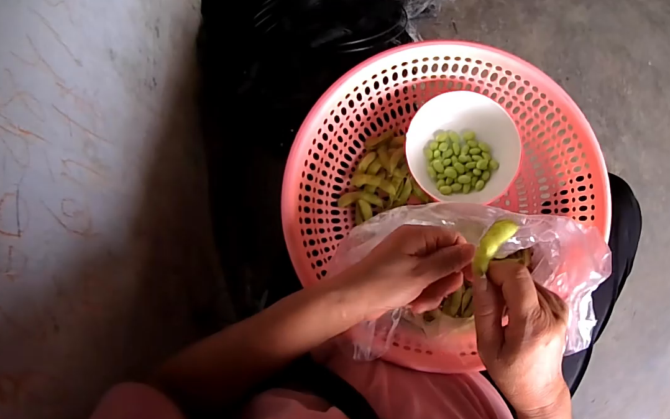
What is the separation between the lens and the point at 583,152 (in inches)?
13.45

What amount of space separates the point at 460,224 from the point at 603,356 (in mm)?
623

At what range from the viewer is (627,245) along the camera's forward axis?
35.2 cm

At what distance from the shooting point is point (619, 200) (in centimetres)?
35.1

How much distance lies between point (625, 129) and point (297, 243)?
831 mm

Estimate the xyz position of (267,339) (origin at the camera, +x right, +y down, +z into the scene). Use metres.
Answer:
(-0.060, 0.108, 0.308)

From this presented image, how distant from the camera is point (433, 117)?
0.41 metres

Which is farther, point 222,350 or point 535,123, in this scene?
point 535,123

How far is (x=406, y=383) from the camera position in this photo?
311mm

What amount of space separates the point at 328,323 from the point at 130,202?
1.034 feet

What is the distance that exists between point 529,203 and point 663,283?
0.56 meters

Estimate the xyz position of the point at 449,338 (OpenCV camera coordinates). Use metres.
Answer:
(0.108, 0.127, 0.349)

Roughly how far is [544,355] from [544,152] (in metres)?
0.27

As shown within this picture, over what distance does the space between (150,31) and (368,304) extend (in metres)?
0.58

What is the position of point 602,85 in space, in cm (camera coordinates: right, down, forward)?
(64.2, -32.2, 74.5)

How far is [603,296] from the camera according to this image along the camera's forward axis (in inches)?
13.57

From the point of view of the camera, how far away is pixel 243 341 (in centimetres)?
31.3

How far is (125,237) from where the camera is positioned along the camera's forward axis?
0.42 m

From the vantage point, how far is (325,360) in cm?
35.1
